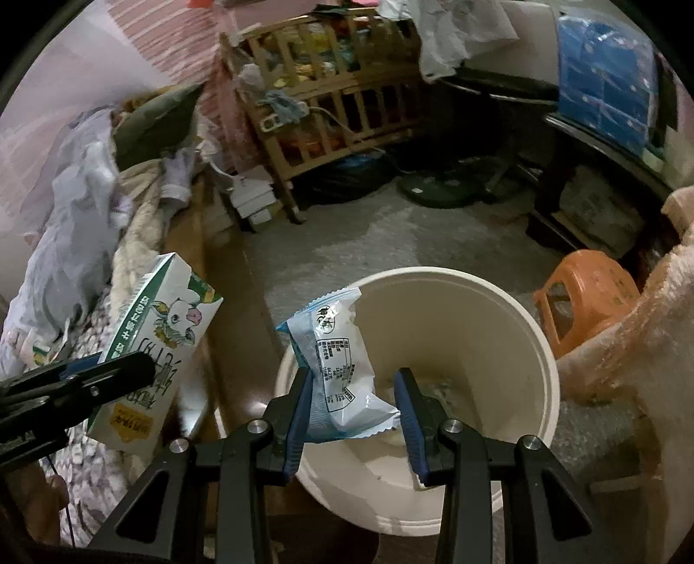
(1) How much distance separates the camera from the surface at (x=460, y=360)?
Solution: 36 centimeters, roughly.
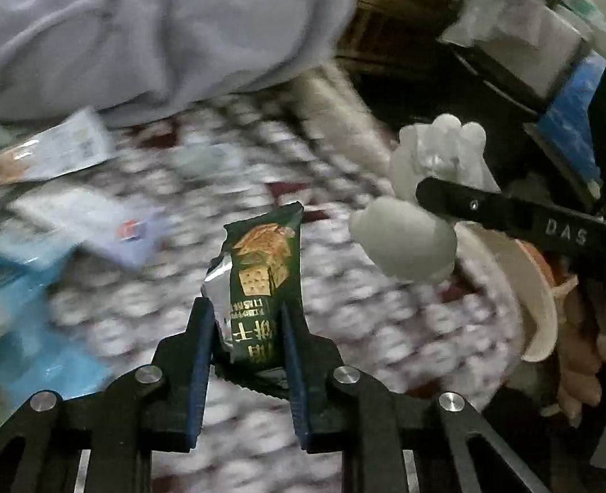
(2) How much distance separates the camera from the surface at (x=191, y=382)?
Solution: 8 centimeters, roughly.
